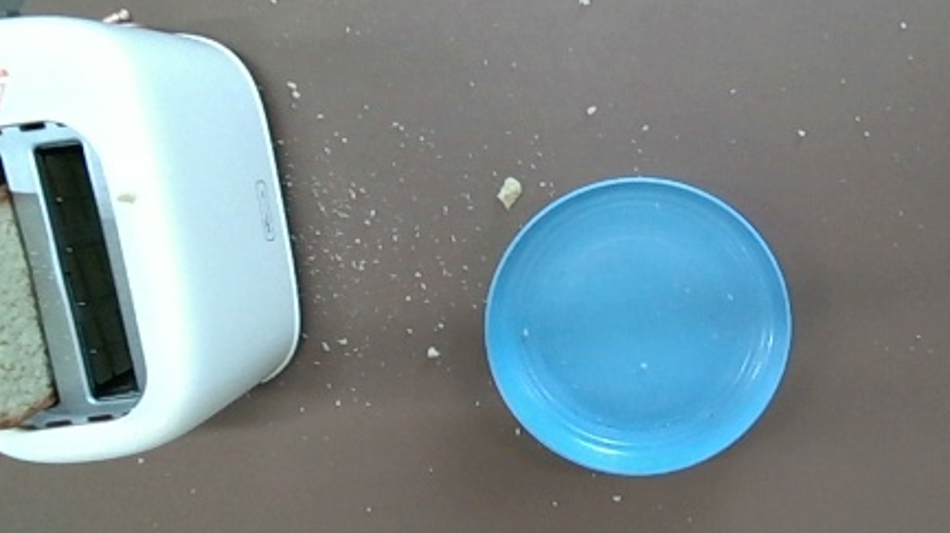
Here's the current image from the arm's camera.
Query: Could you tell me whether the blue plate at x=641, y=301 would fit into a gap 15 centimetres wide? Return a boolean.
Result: False
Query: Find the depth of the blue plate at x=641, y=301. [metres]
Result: ~0.564 metres.
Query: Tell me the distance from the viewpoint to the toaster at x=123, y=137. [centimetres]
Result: ~40.1 centimetres.
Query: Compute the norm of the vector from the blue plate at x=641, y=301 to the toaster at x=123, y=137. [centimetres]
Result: ~31.6 centimetres.
